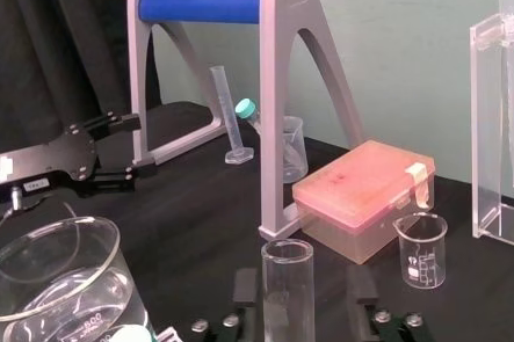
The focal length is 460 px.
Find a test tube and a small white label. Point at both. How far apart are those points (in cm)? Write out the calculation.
Test tube: pixel (239, 154), depth ≈ 63.6 cm
Small white label: pixel (41, 183), depth ≈ 42.8 cm
Gap across the image ≈ 17.1 cm
Depth gap = 63.6 - 42.8 = 20.8 cm
Straight-line distance = √(gap across the image² + depth gap²) = √(17.1² + 20.8²) = 26.9 cm
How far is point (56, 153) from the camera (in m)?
0.443
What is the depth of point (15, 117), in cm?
114.3
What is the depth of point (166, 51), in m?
1.420
